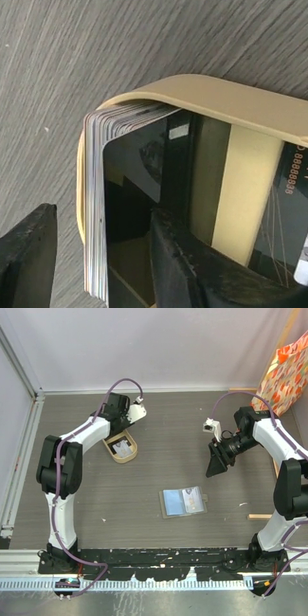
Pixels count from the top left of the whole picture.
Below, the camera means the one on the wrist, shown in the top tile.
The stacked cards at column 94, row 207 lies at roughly 13.8 cm from the camera.
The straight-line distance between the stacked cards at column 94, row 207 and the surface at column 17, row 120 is 13.8 cm.
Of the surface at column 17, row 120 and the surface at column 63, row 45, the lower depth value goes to the surface at column 63, row 45.
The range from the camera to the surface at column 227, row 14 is 16.4 cm.
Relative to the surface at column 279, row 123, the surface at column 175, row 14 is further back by 4.3 cm.
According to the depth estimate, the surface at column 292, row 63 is 15.8 cm from the camera.
